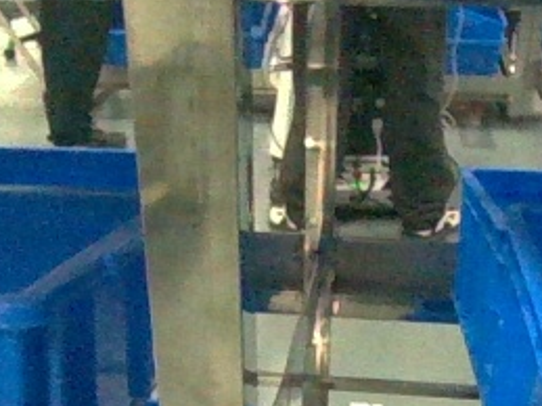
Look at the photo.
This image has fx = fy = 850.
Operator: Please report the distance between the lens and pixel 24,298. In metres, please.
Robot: Depth: 0.453 metres.
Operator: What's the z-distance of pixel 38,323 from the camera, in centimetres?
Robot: Depth: 45.4 centimetres.
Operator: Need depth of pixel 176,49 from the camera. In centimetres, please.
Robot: Maybe 29.8 centimetres.
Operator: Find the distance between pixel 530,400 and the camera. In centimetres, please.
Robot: 43.2 centimetres.
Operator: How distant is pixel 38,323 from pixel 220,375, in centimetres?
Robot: That's roughly 15.1 centimetres.
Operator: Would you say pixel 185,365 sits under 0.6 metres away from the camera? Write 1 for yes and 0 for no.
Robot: 1
